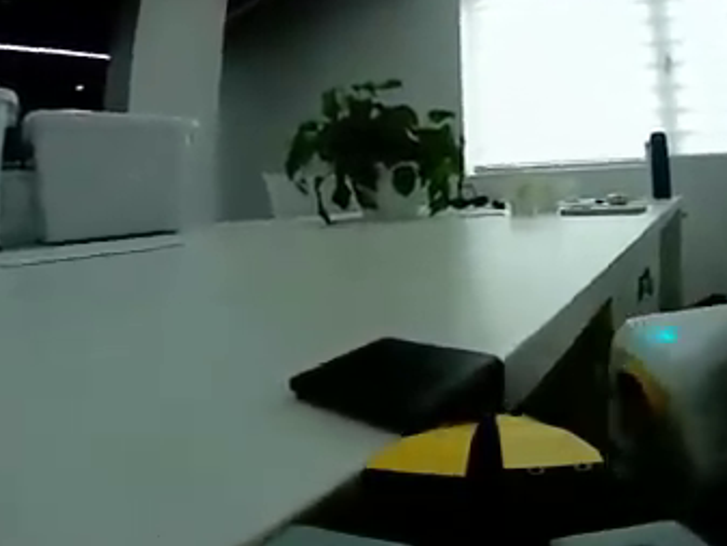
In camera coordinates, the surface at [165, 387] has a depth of 15.1 cm.
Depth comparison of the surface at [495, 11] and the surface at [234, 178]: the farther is the surface at [234, 178].
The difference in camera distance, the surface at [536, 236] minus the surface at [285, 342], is 32.6 cm.
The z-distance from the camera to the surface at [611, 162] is 198.0 cm.
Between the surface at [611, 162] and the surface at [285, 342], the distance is 225.6 cm.
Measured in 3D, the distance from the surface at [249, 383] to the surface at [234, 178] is 429.0 cm.
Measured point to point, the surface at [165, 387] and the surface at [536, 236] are 48.0 cm apart.
